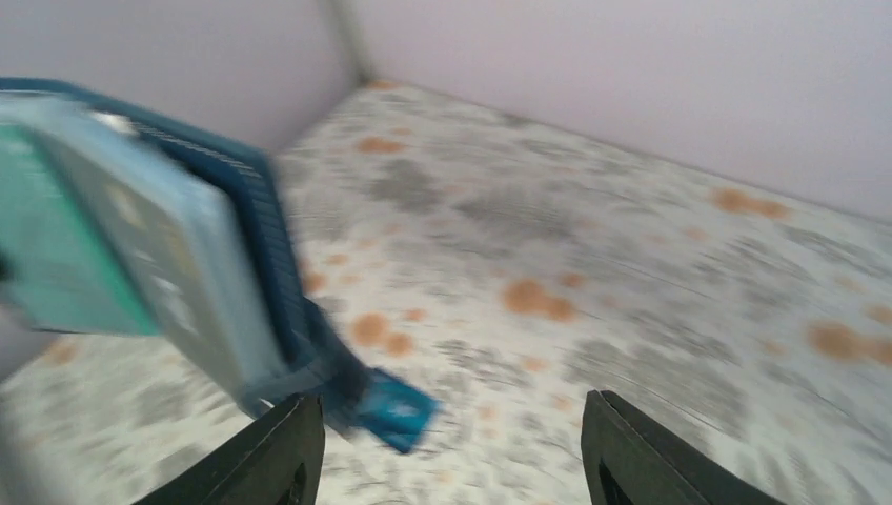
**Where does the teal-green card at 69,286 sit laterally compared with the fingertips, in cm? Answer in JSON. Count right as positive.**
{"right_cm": -13.7}

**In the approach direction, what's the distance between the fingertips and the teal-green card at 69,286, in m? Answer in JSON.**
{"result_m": 0.062}

